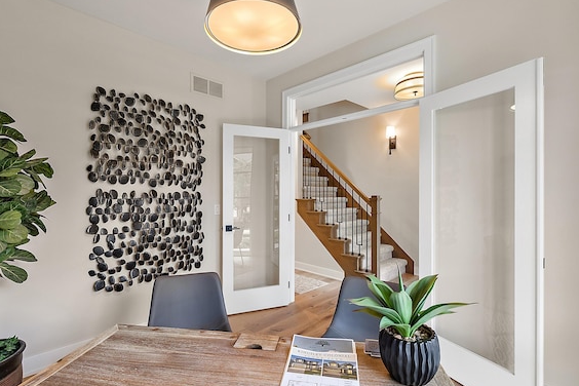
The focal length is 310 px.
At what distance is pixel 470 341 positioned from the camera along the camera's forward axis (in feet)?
7.21

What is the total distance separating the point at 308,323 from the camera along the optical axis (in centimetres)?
320

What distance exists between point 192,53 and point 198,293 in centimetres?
241

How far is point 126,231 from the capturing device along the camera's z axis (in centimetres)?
272

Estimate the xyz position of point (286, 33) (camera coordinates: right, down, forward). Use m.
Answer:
(-0.01, -0.80, 1.56)

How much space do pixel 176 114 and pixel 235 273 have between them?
1.81 metres

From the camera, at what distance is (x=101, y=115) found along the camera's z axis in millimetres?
2586

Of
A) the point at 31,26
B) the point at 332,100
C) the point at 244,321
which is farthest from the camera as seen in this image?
the point at 332,100

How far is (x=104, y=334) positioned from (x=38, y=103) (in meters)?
1.87

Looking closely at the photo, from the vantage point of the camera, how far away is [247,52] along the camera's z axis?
1.65 m

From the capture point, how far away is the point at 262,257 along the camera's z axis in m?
3.72

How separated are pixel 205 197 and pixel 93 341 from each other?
2.10 metres

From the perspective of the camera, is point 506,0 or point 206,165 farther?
point 206,165

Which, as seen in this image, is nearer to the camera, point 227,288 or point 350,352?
point 350,352

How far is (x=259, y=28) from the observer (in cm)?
154

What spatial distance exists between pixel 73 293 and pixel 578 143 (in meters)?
3.58

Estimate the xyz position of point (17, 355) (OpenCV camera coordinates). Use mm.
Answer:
(-1467, 877, 1693)

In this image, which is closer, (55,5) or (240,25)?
(240,25)

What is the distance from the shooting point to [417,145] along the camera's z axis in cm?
484

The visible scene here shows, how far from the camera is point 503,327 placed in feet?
6.54

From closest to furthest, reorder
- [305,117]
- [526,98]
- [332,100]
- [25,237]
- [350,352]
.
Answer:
[350,352]
[25,237]
[526,98]
[332,100]
[305,117]

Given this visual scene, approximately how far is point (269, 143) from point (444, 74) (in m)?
1.95

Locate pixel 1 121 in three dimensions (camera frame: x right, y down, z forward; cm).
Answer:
(-154, -38, 165)
